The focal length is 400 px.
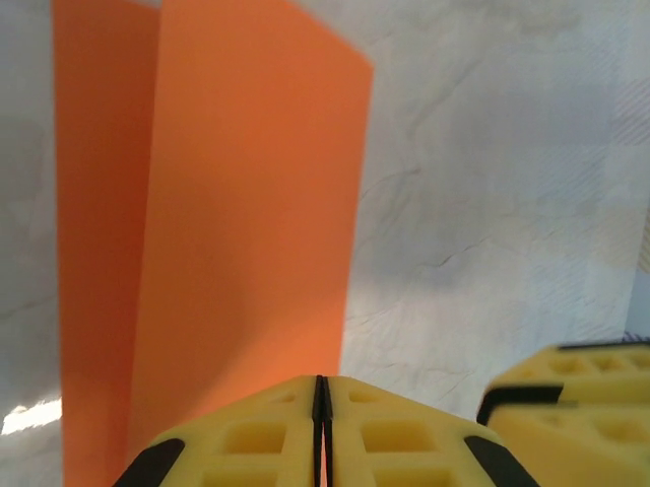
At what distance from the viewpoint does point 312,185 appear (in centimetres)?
14.2

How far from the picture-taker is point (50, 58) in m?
0.089

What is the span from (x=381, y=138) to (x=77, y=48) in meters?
0.108

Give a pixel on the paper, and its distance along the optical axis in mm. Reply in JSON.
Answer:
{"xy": [244, 222], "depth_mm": 126}

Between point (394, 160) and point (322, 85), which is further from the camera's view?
point (394, 160)

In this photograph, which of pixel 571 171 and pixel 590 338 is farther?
pixel 590 338

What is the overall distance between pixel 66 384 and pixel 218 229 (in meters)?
0.057

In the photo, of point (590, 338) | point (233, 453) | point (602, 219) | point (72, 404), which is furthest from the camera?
point (590, 338)

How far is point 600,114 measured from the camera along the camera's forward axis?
1.072ft

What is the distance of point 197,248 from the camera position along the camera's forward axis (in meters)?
0.118

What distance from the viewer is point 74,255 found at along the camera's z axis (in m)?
0.098

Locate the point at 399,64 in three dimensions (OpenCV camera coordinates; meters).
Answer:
(0.033, -0.074, 0.162)

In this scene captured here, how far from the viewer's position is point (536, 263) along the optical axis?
0.947 ft

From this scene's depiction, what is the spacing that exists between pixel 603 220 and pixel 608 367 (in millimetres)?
320

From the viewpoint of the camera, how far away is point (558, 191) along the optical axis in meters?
0.293

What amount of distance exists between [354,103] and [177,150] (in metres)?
0.071

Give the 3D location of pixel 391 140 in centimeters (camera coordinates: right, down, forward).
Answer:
(3.0, -4.4, 16.6)

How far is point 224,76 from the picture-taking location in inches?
4.51
